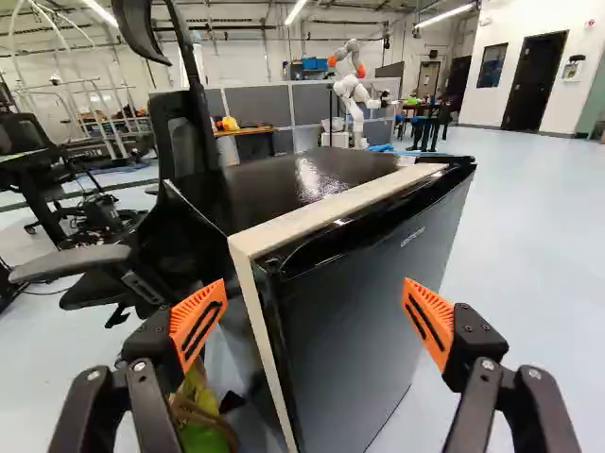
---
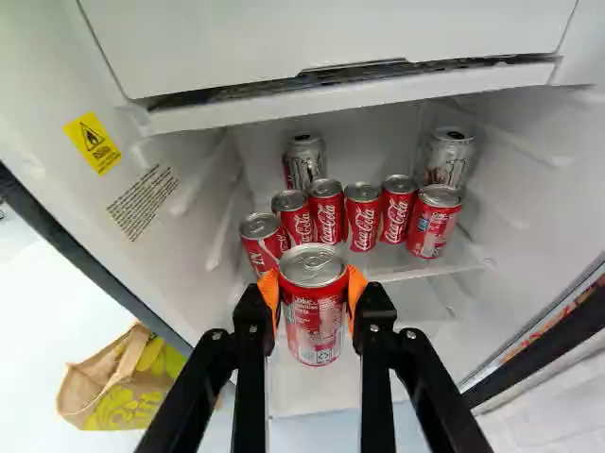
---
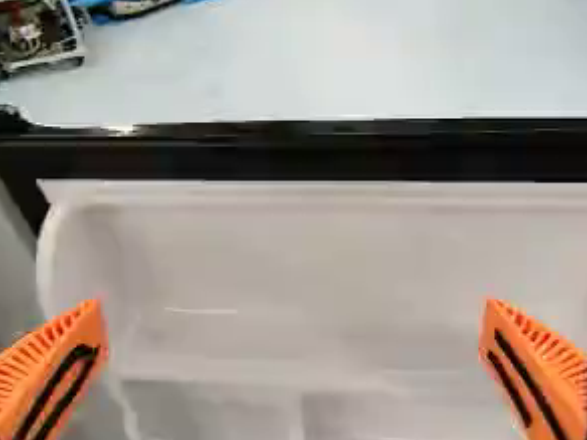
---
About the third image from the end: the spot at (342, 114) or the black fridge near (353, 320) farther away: The spot at (342, 114).
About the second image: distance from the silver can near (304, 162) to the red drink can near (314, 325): 0.9 feet.
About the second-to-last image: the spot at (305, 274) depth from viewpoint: 0.5 feet.
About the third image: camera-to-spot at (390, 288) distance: 1.1 feet.
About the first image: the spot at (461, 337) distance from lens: 0.4 feet.
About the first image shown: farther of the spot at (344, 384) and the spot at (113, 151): The spot at (113, 151).
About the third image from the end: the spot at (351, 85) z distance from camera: 7.9 feet.
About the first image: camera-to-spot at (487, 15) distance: 16.8 feet.
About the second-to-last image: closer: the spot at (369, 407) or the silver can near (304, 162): The spot at (369, 407).
